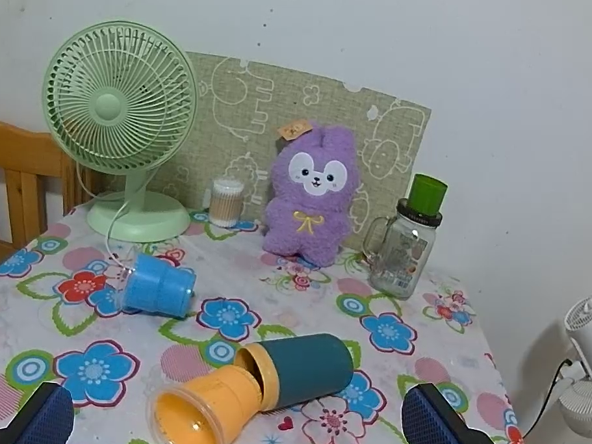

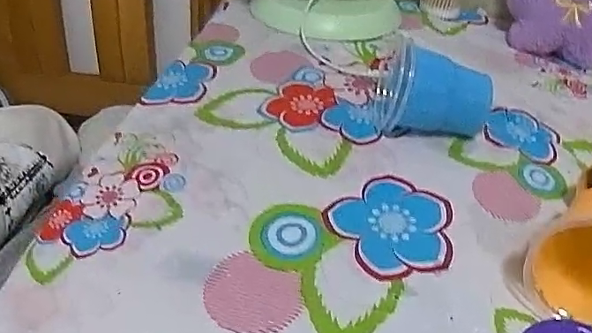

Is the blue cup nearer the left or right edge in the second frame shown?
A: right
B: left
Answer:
A
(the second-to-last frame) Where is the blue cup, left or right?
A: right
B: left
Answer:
B
